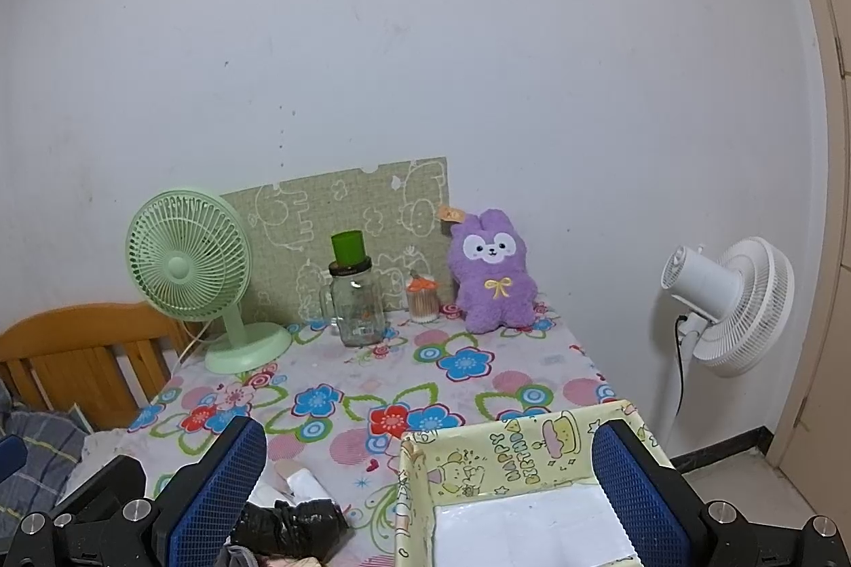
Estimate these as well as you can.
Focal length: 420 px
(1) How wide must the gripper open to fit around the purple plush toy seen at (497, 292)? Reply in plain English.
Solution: Maybe 11.9 cm.
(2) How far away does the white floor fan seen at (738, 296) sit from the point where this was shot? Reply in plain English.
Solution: It's about 62.5 cm away.
